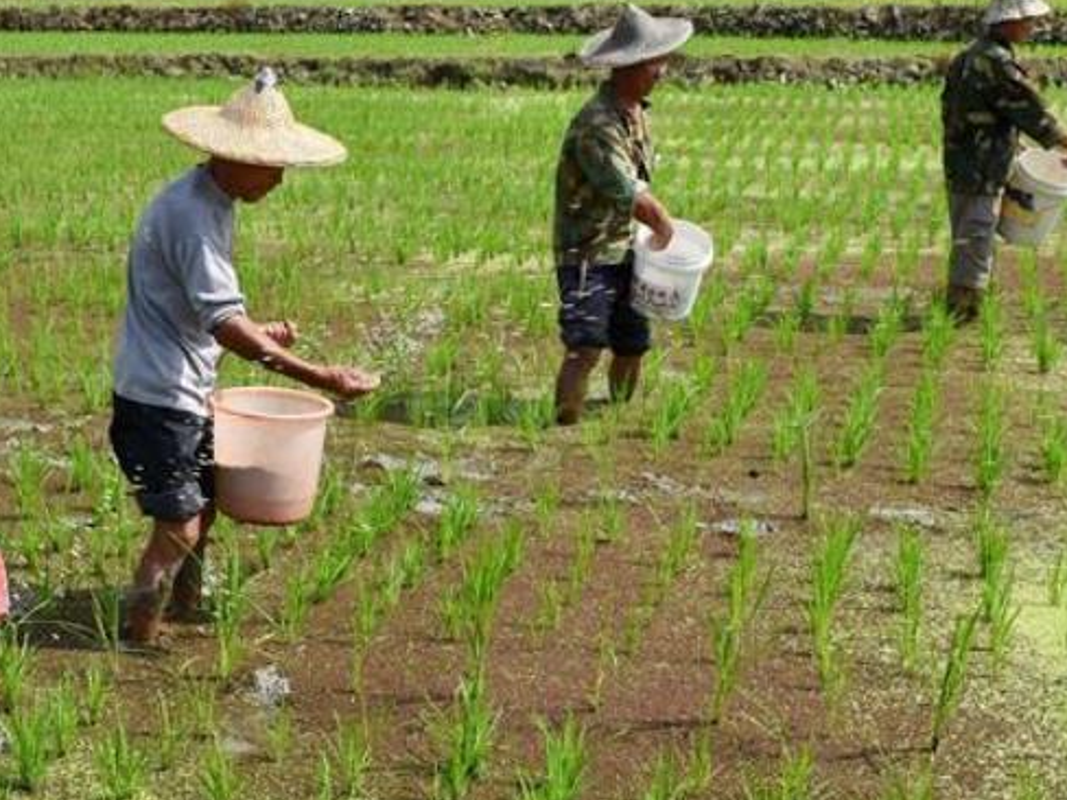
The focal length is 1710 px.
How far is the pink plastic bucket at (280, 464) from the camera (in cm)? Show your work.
Opposite edges: (276, 386), (276, 526)
True span: about 28.9 cm
Apparent span = 526 - 386 = 140 px
Distance from the camera = focal length * true span / apparent span = 1710 * 28.9 / 140 = 353.0 cm
